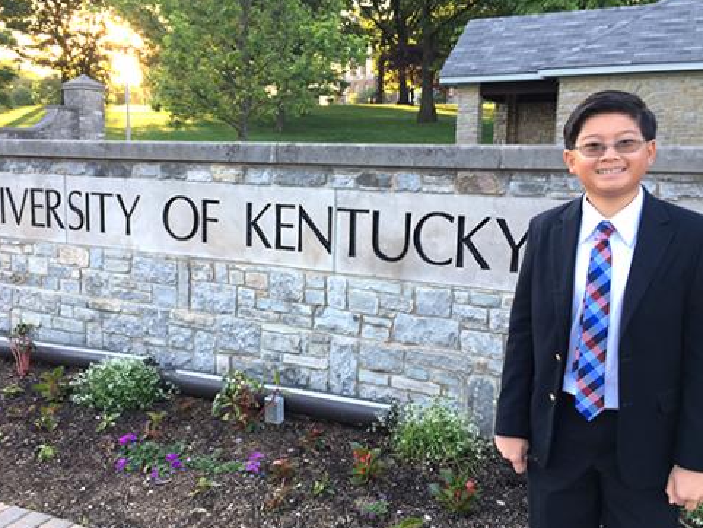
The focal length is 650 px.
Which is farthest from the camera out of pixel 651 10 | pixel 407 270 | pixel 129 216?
pixel 651 10

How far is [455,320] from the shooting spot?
3.98m

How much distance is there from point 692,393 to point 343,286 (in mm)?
2625

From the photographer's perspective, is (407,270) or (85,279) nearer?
(407,270)

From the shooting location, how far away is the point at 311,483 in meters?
3.47

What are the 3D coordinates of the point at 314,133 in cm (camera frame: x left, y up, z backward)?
(148, 519, -2558)

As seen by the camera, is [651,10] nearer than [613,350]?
No

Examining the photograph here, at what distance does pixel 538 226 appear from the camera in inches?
80.2

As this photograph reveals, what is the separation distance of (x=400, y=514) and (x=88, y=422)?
2.13m

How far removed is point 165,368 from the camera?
474 cm

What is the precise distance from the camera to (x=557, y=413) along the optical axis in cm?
196

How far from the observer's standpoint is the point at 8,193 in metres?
5.29

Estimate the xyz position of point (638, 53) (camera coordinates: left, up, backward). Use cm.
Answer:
(-634, 467, -1452)

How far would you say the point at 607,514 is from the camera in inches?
77.7

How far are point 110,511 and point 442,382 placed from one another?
2014 millimetres

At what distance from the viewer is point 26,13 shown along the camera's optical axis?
97.0 ft

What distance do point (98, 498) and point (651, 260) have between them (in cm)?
286

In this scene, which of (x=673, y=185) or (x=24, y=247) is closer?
(x=673, y=185)

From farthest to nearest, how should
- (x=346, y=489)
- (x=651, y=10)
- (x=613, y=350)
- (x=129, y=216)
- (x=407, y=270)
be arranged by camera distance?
(x=651, y=10), (x=129, y=216), (x=407, y=270), (x=346, y=489), (x=613, y=350)

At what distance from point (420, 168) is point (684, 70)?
12.6 metres

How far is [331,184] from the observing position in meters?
4.18

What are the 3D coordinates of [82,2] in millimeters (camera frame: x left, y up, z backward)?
(13054, 12702, -30590)

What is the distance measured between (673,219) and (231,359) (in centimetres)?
341
